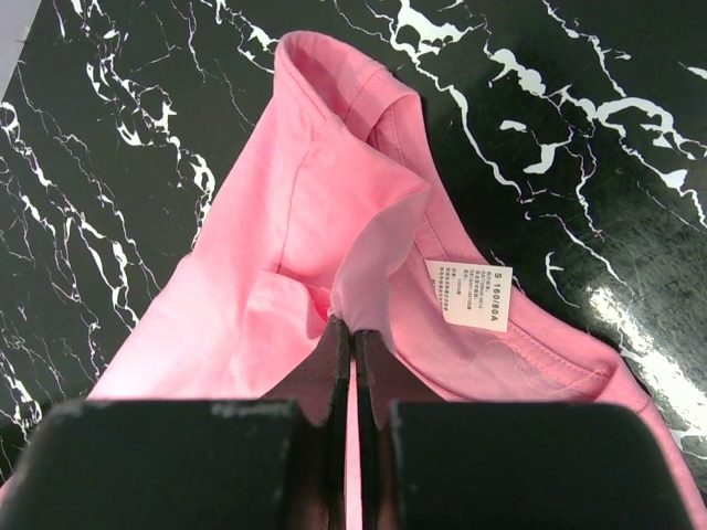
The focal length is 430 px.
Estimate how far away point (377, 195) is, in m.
0.21
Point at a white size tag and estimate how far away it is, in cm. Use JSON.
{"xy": [483, 294], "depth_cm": 20.4}
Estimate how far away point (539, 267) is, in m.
0.20
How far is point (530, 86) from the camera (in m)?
0.19
